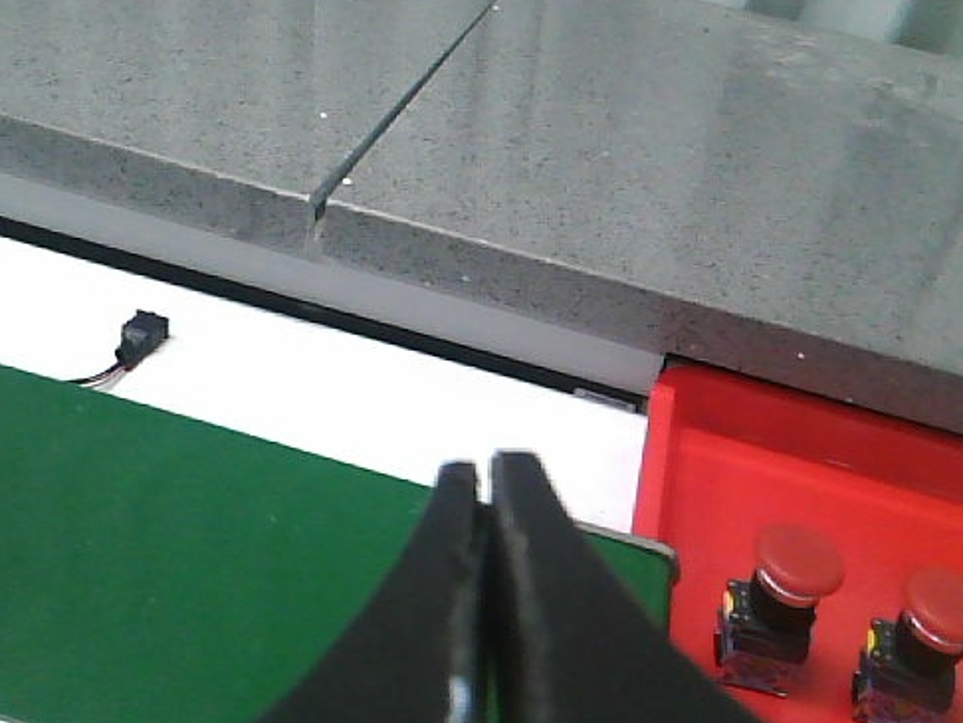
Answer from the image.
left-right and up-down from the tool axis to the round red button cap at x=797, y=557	Right by 0.130 m, then down by 0.192 m.
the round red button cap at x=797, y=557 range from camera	0.418 m.
